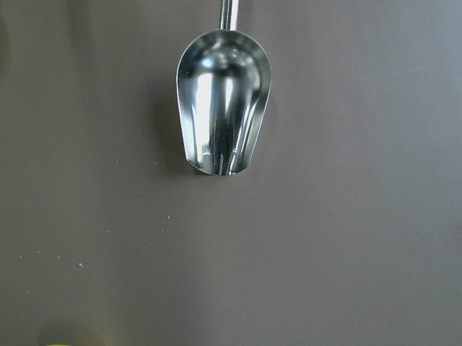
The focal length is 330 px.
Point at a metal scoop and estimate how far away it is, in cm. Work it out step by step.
Pixel: (224, 73)
Opposite edges: (177, 87), (269, 87)
Size in pixels = 269 - 177 = 92 px
Actual size ≈ 9.5 cm
Distance from the camera = focal length * actual size / size in pixels = 330 * 9.5 / 92 = 34.1 cm
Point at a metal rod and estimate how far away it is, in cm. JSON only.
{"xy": [228, 21], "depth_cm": 33.5}
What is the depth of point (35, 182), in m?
0.385
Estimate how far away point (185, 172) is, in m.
0.374
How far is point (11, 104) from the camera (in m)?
0.394
